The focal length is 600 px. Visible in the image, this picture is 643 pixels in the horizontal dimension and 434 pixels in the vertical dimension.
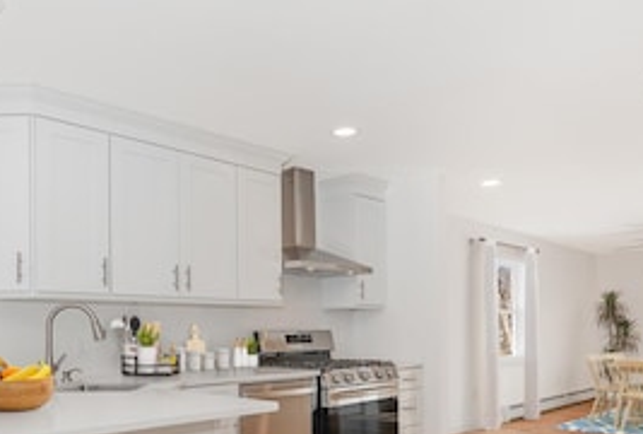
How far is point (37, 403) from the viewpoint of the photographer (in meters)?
1.87

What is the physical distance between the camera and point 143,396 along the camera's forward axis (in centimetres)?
225

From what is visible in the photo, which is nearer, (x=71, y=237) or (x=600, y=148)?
(x=71, y=237)

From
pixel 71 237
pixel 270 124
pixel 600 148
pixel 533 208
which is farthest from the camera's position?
pixel 533 208

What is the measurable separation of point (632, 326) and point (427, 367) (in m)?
6.57

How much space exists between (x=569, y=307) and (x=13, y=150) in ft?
28.6

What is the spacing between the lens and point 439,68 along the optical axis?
3117 mm

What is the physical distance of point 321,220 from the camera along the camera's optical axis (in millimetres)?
5241

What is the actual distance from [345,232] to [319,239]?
23 cm

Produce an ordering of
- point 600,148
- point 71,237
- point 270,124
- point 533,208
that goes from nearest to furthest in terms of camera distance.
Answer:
point 71,237, point 270,124, point 600,148, point 533,208

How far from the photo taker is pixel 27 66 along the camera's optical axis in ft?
9.32

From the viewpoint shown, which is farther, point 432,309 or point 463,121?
point 432,309

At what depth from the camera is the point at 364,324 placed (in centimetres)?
517

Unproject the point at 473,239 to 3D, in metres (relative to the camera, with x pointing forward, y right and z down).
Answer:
(7.35, 1.72, 0.36)

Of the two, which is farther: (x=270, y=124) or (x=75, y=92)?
(x=270, y=124)

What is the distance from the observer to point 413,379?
4804mm

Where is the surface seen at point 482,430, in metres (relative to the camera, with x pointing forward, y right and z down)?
(6.89, 1.86, 2.54)

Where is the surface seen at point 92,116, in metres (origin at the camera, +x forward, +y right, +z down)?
(3.34, -1.28, -0.52)

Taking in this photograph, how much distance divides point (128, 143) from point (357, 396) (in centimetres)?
229

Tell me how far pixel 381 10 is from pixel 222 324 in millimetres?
2499

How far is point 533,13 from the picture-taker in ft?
8.65

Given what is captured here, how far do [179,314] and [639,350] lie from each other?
8574 mm

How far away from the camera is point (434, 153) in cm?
455
